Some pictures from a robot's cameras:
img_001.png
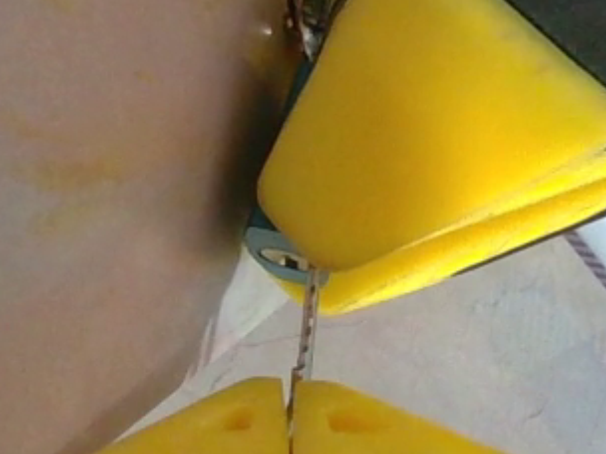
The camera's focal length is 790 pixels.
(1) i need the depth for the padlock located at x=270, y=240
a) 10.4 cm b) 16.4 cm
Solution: a
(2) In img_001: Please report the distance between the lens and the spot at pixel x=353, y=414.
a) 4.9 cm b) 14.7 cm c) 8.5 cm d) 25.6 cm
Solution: c
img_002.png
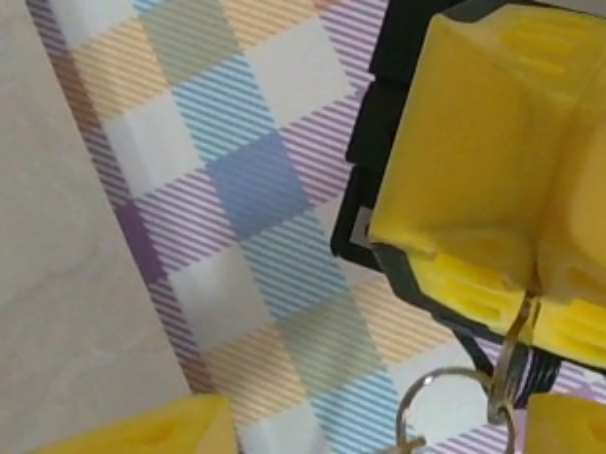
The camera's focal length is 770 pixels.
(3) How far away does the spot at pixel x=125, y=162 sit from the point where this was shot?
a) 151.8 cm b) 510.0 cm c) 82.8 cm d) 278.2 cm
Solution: c
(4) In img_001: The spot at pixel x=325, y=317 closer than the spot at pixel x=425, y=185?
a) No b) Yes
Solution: a
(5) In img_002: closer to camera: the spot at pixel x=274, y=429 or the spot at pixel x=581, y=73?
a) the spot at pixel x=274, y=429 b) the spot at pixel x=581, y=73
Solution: b
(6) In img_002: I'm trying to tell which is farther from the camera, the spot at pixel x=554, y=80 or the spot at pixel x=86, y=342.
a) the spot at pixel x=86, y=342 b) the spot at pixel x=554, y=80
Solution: a
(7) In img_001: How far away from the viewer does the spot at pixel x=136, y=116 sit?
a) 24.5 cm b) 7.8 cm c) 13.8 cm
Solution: b
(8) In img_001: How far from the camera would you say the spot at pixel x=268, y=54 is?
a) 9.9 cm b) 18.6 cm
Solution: a
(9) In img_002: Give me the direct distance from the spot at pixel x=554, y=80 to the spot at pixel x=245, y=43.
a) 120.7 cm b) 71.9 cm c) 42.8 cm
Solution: b
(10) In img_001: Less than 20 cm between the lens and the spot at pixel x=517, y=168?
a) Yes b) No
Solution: a
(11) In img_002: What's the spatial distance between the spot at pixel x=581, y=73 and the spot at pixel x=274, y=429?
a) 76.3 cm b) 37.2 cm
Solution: a
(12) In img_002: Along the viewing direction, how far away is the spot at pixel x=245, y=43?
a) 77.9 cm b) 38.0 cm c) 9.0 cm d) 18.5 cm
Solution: a
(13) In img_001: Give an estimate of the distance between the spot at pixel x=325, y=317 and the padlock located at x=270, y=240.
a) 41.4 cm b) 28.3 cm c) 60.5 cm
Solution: b
